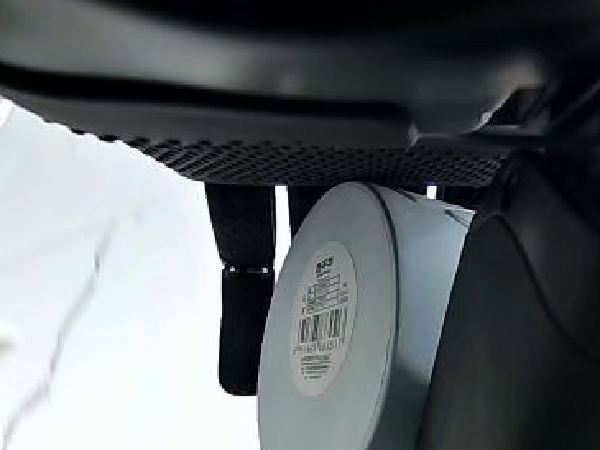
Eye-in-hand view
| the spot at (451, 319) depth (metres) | 0.07 |
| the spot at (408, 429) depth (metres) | 0.08 |
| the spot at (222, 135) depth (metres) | 0.07 |
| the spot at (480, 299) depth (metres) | 0.06 |
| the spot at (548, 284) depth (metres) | 0.05 |
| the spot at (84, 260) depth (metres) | 0.73 |
